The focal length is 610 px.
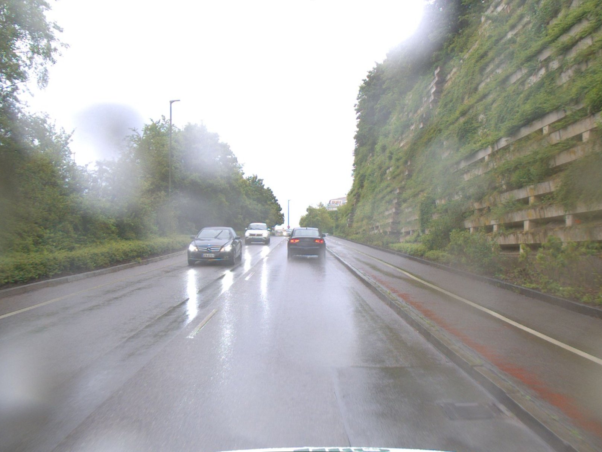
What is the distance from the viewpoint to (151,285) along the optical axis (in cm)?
1463

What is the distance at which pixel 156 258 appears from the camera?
24493 millimetres

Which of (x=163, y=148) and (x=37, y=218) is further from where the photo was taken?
(x=163, y=148)

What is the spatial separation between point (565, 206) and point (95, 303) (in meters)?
10.1

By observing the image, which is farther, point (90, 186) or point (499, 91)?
point (90, 186)

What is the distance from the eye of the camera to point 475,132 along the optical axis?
23540 mm

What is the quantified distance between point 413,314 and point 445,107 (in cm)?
2599

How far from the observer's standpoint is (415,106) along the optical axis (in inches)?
1733

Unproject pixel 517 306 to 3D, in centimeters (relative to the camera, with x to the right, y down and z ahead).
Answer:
(367, 130, 1023)

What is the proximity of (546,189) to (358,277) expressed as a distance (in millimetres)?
5689

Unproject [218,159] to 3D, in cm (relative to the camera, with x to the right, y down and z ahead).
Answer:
(-734, -559, 5398)

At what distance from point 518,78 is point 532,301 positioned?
35.8 feet

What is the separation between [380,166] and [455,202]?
29.4 meters

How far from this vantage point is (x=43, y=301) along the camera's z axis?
1173 centimetres

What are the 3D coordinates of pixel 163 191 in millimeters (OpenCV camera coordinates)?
(-7617, -1813, 33772)

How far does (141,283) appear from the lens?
15.4 m

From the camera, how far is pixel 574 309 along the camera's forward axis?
32.1 ft

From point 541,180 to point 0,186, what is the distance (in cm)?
1347

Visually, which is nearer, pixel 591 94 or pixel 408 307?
pixel 408 307

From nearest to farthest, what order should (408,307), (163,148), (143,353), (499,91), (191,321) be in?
(143,353), (191,321), (408,307), (499,91), (163,148)

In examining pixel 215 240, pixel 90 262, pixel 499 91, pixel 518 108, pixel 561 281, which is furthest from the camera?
pixel 215 240

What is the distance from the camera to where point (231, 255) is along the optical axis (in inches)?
932

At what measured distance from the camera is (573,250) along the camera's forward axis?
11.0 meters
